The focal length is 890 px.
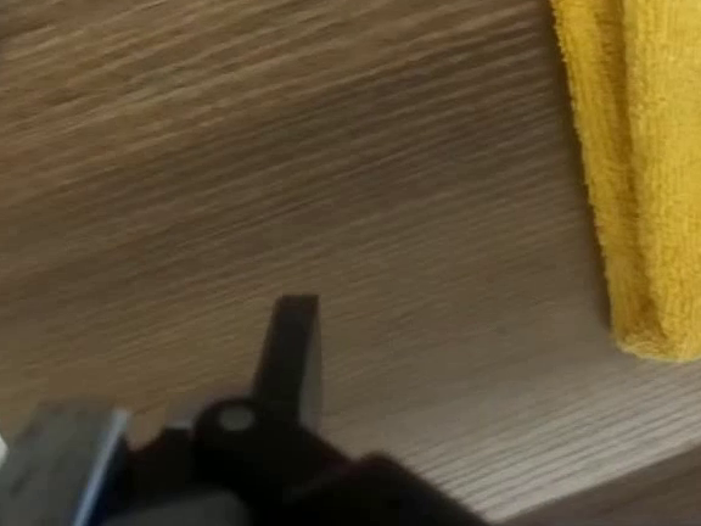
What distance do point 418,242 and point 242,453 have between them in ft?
0.63

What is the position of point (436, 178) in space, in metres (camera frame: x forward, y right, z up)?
(0.287, 0.028, 0.027)

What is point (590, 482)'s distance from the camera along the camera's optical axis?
1.098ft

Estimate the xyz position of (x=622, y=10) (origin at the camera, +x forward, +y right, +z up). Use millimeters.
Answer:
(256, 80, 75)

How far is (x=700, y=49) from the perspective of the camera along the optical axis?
24.5 cm

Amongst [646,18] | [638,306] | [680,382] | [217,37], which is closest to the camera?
[646,18]

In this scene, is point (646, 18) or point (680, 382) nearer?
point (646, 18)

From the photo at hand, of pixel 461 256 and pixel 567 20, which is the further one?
pixel 461 256

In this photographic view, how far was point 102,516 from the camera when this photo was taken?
0.10m

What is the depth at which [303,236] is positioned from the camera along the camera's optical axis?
0.29 m

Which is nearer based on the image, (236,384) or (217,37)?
(217,37)

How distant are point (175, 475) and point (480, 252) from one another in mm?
198

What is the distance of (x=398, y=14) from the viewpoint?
0.27m

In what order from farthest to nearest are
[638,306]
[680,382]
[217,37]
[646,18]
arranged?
[680,382] → [638,306] → [217,37] → [646,18]

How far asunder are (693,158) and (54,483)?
21.2 centimetres

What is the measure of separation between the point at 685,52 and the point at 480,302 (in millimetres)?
107

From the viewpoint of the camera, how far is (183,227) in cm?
28.8

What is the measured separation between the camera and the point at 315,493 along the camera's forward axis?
93 millimetres

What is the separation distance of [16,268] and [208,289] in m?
0.06

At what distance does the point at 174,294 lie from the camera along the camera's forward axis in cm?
29.6

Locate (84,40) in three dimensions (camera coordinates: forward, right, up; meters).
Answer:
(0.264, -0.077, 0.065)

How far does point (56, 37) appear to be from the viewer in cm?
26.4
